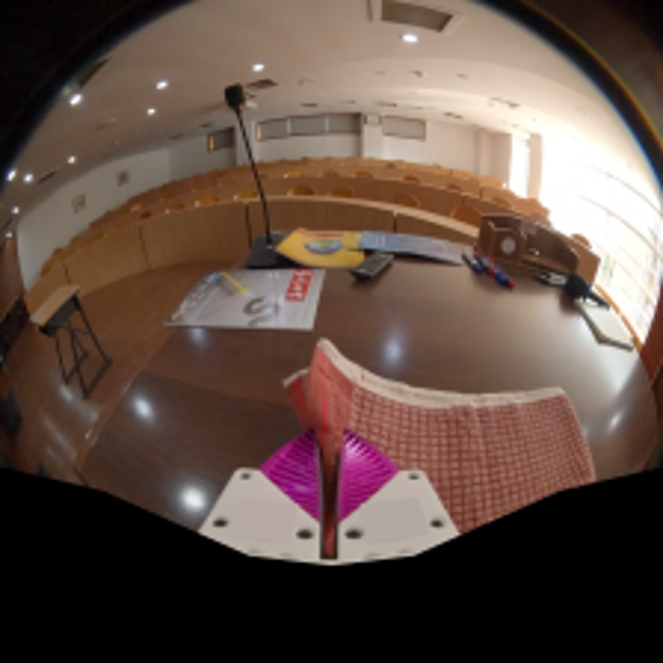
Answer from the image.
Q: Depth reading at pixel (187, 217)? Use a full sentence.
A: In camera coordinates, pixel (187, 217) has a depth of 2.69 metres.
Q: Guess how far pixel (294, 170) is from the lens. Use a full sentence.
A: In this image, the depth of pixel (294, 170) is roughly 4.36 metres.
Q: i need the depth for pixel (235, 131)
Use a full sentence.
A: The estimated depth of pixel (235, 131) from the camera is 5.19 metres.
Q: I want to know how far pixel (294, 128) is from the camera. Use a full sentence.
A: Pixel (294, 128) appears at a camera distance of 5.39 metres.
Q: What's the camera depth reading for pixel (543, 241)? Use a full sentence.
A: Pixel (543, 241) sits 0.63 metres from the camera.
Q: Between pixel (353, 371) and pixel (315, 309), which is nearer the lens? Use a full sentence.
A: Of pixel (315, 309) and pixel (353, 371), the one in front from the camera's view is pixel (353, 371).
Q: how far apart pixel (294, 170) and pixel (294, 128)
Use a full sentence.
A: The actual distance between pixel (294, 170) and pixel (294, 128) is close to 2.59 metres.
